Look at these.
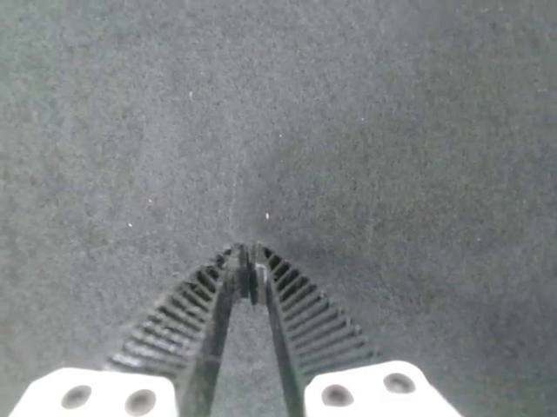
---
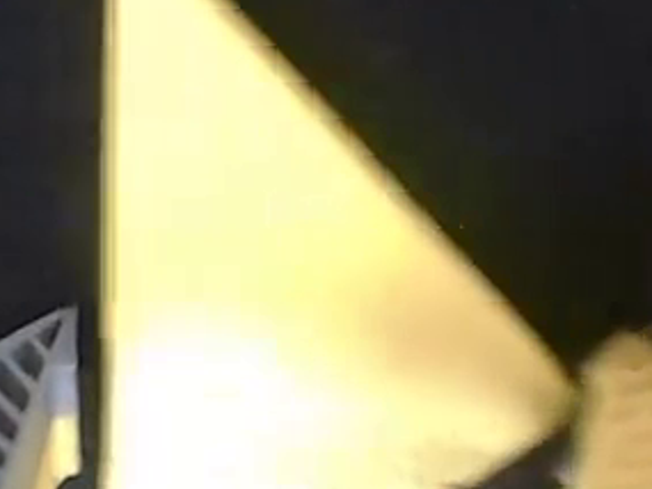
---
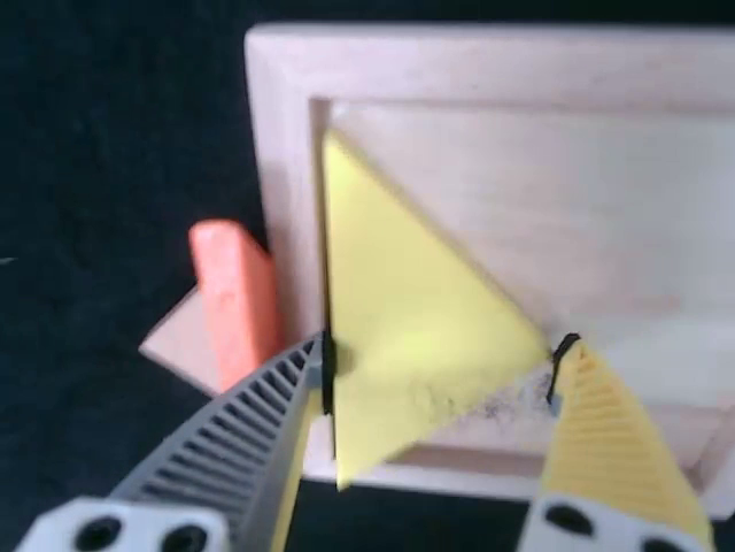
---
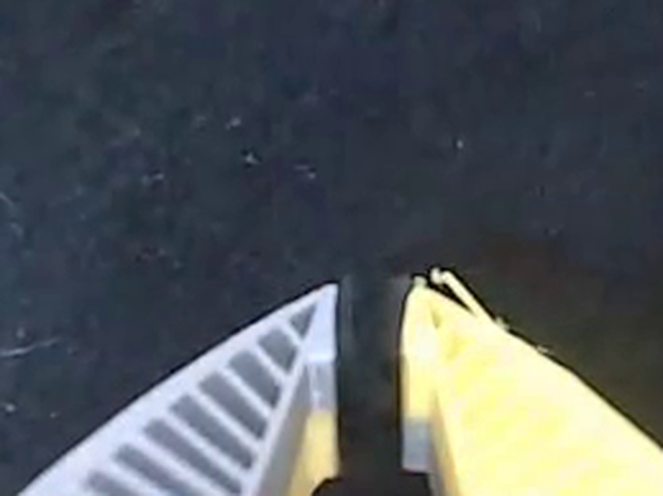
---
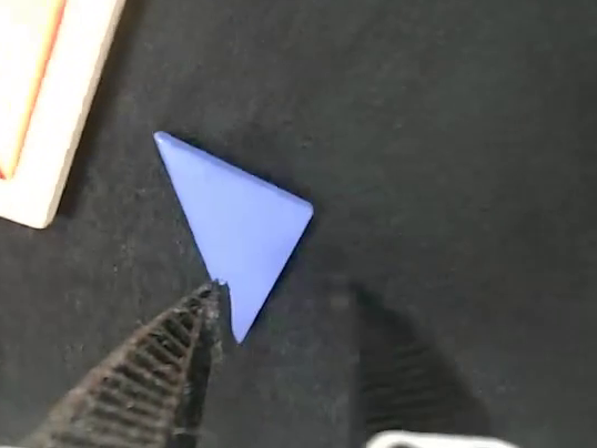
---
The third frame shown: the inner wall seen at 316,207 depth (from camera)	10.8 centimetres
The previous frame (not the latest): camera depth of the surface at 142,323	14.4 centimetres
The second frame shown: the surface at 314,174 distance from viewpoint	10.2 centimetres
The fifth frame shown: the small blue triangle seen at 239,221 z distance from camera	14.2 centimetres
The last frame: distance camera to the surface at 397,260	15.7 centimetres
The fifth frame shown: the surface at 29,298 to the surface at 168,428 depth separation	6.3 centimetres
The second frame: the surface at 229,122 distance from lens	9.9 centimetres
